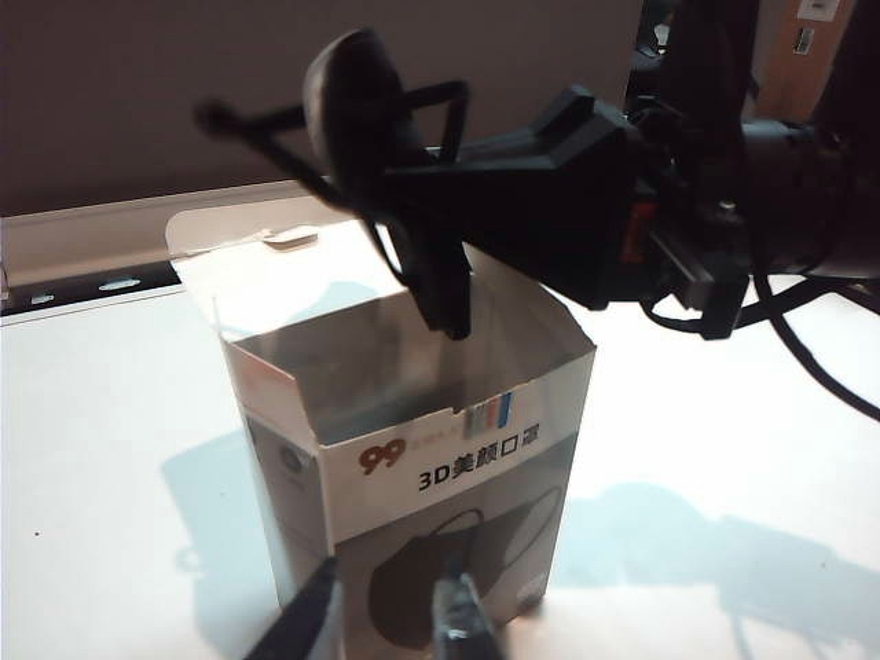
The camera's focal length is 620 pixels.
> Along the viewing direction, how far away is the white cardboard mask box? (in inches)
8.4 inches
